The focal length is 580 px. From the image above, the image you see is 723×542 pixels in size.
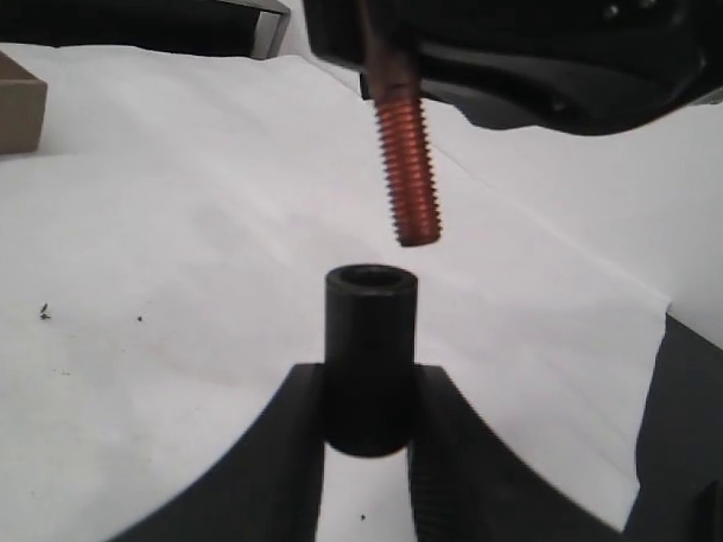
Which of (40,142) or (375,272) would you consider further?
(40,142)

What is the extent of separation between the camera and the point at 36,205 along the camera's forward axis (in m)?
0.346

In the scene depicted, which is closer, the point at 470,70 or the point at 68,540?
the point at 470,70

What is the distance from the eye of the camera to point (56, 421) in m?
0.246

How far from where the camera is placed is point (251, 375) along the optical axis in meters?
0.309

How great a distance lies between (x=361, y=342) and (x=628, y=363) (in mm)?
450

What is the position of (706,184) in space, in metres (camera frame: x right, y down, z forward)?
(0.342, -0.086, 0.582)

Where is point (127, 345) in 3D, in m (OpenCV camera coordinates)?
(-0.115, 0.037, 0.292)

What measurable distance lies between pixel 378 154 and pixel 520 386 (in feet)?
1.086

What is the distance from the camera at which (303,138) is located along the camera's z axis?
0.593 m

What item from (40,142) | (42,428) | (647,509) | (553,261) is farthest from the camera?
(553,261)

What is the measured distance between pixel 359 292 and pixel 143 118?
1.449 feet

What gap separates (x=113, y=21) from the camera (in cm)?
60.6

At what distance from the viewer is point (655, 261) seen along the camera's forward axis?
63.2 centimetres

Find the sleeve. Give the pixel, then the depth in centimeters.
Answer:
(372,323), 10.6 centimeters

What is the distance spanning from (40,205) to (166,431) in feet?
0.564

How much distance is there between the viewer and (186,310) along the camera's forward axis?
328 mm

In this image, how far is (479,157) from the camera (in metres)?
0.706
